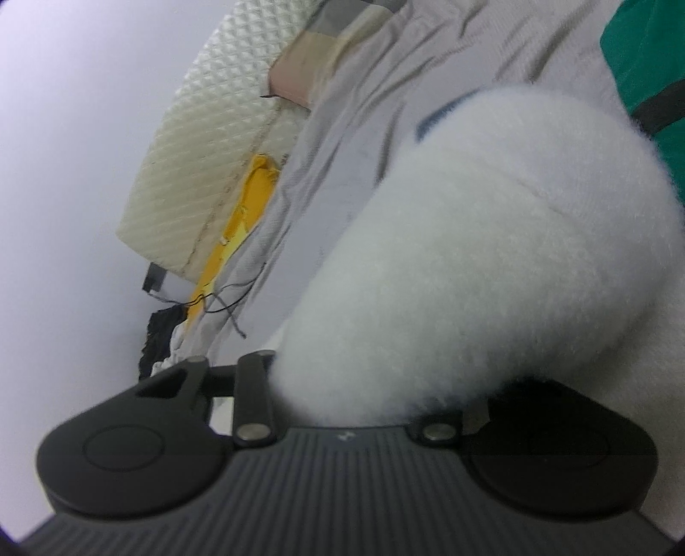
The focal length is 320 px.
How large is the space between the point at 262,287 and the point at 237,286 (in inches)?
4.85

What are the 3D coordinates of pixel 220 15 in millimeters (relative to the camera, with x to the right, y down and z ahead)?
(-493, -950, 831)

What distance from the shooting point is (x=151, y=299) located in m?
1.343

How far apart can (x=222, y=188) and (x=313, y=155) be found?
22.69 inches

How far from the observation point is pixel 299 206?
65.6cm

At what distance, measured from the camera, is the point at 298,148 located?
2.306 ft

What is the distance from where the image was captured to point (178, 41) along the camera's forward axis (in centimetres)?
84.5

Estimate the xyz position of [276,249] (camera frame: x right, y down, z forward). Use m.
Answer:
(-0.166, -0.038, 0.687)

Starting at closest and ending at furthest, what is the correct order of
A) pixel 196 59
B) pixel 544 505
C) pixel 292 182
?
pixel 544 505
pixel 292 182
pixel 196 59

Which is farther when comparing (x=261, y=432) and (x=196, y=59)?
(x=196, y=59)

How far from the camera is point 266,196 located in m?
0.837

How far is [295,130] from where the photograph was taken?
3.396 feet

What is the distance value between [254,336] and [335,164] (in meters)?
0.359

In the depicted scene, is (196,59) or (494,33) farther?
(196,59)

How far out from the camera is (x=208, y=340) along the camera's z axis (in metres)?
0.776

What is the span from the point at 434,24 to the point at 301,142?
1.338 feet

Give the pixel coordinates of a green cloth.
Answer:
(647, 56)

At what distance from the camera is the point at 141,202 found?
105.6cm
